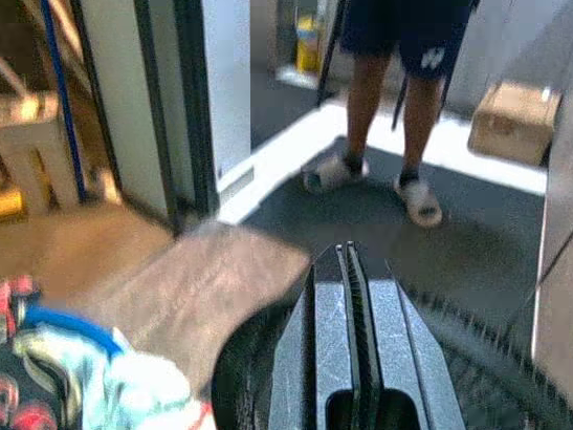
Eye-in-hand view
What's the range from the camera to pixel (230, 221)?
~124.6 centimeters.
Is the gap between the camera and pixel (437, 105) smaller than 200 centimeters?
Yes.
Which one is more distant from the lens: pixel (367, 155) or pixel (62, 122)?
Pixel (367, 155).
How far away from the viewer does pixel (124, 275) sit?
~109.0 centimeters.
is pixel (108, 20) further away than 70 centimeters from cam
Yes.
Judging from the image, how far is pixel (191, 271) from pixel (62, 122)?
~56.2 centimeters.
